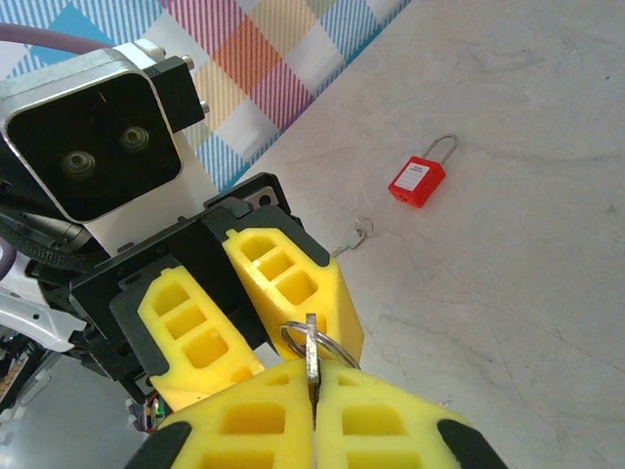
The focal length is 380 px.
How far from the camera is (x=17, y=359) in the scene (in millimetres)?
845

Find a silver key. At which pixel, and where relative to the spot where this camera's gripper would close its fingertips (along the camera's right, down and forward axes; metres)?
[311, 354], offset (-0.001, -0.009, -0.010)

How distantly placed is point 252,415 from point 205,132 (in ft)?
2.156

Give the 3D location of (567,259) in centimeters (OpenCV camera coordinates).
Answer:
(19.0, 1.7, 27.8)

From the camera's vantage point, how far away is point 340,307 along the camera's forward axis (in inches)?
4.46

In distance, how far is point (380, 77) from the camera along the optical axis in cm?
57.2

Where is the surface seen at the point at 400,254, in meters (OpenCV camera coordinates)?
(0.091, 0.018, 0.375)

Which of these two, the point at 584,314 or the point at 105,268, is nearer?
the point at 105,268

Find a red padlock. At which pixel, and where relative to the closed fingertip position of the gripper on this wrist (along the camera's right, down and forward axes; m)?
(418, 182), offset (0.109, -0.089, 0.290)

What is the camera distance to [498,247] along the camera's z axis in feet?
1.038

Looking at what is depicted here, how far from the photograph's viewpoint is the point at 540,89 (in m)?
0.375

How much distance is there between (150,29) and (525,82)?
51.0 centimetres

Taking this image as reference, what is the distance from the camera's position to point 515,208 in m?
0.326

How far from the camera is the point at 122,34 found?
554mm

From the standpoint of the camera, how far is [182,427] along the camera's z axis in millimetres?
62

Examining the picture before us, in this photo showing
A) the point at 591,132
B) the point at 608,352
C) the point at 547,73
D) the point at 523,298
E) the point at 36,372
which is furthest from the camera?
the point at 36,372

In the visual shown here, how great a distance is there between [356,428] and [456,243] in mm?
300

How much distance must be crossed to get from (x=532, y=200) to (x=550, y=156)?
0.046m

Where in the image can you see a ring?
(368, 223)

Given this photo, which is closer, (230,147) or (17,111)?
(17,111)
